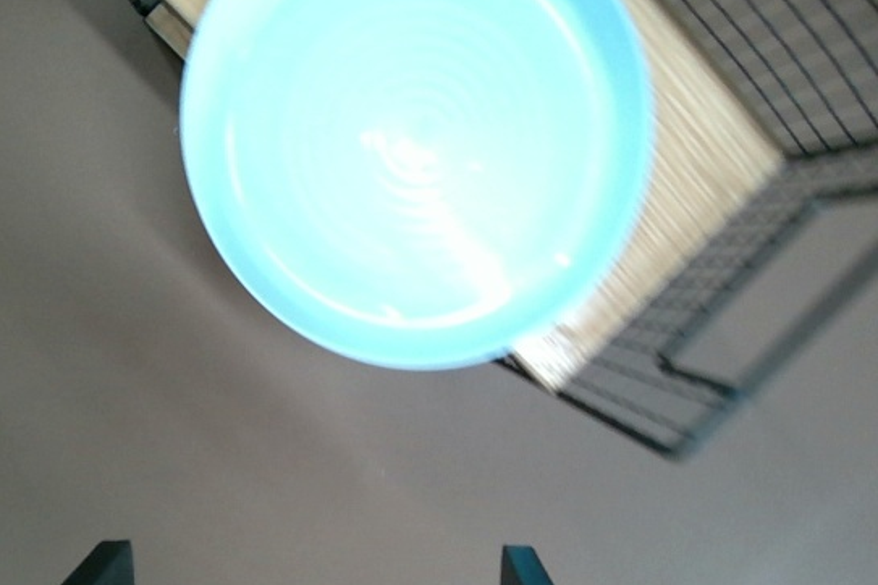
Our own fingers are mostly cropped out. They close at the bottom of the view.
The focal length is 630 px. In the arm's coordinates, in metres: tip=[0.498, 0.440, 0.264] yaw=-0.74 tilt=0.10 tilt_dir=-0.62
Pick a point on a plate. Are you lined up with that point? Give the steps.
Plate: at (416, 120)
Going straight down, the gripper lands at: (307, 379)
Offset right in the image ≈ 0.046 m
Offset up in the image ≈ 0.138 m
Image right, in the arm's axes = (cos(yaw), sin(yaw)) = (cos(-0.74), sin(-0.74)) = (0.738, -0.674)
Image up, in the arm's axes = (-sin(yaw), cos(yaw)) = (0.674, 0.738)
Move = offset right × image right + offset up × image up = 0.046 × (0.738, -0.674) + 0.138 × (0.674, 0.738) = (0.127, 0.071) m
Goal = tip + move = (0.498, 0.440) + (0.127, 0.071) = (0.625, 0.511) m
Length of the move = √(0.127² + 0.071²) = 0.145 m
Lined up (within 0.02 m)? 0.145 ≥ 0.02, so no
